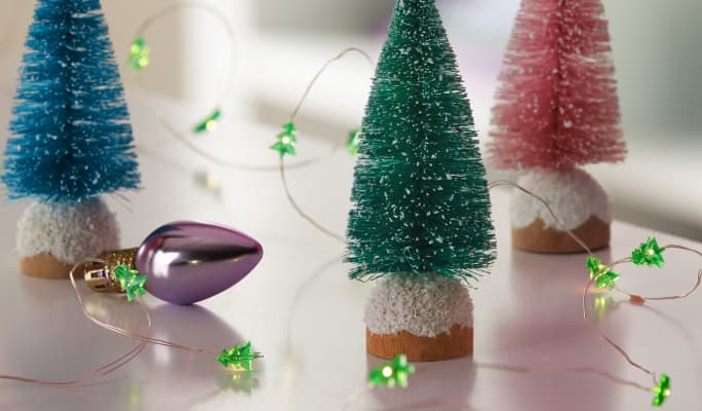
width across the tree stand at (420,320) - 1.2 in
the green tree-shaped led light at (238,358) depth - 18.0 in
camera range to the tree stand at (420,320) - 17.9 in
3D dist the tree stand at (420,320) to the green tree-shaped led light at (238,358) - 2.1 in
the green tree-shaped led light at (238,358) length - 0.5 in
